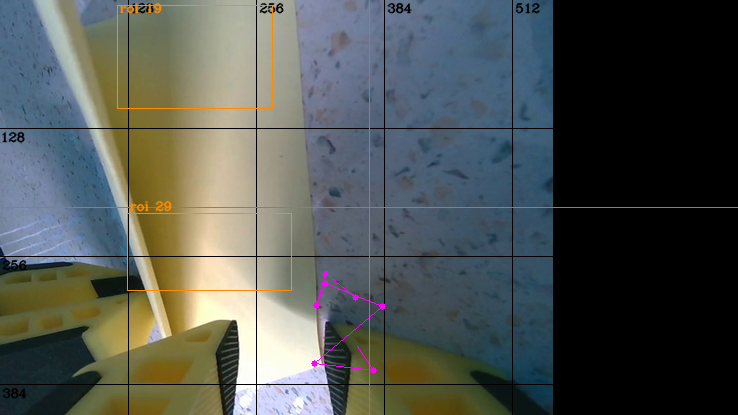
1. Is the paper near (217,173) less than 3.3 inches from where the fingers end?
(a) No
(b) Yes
(b) Yes
